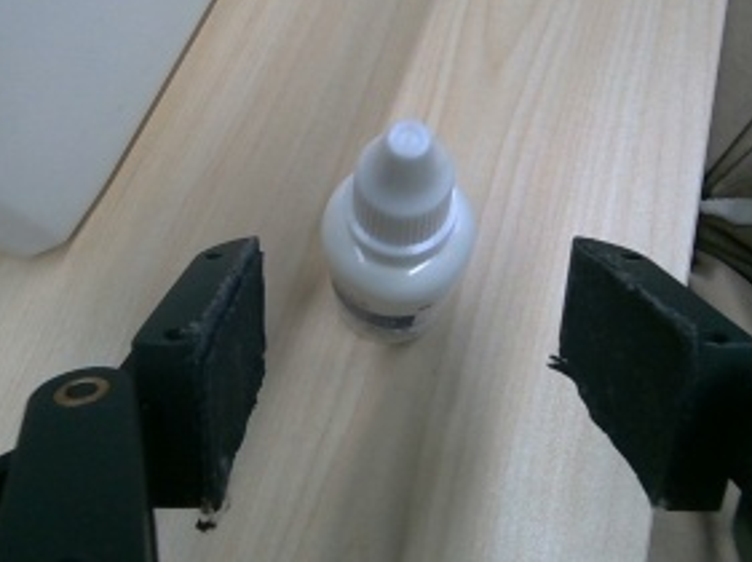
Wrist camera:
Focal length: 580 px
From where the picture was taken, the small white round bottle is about 10 cm away.
